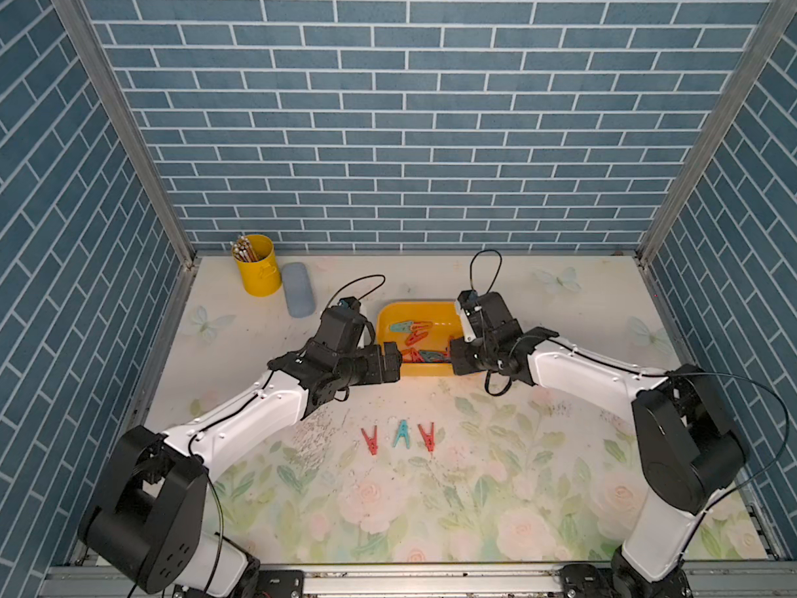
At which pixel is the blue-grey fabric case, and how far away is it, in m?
(298, 293), 1.120 m
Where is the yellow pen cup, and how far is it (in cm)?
(261, 276), 107.7 cm
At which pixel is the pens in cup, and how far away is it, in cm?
(241, 249), 100.0 cm
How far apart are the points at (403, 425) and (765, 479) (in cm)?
66.7
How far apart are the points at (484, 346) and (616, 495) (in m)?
0.377
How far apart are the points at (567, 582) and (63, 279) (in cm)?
95.5
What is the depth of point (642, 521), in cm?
60.1
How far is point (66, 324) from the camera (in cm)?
82.1
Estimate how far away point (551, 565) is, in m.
0.799
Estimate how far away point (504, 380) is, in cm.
100.5
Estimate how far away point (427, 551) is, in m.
0.800
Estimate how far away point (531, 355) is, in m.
0.661
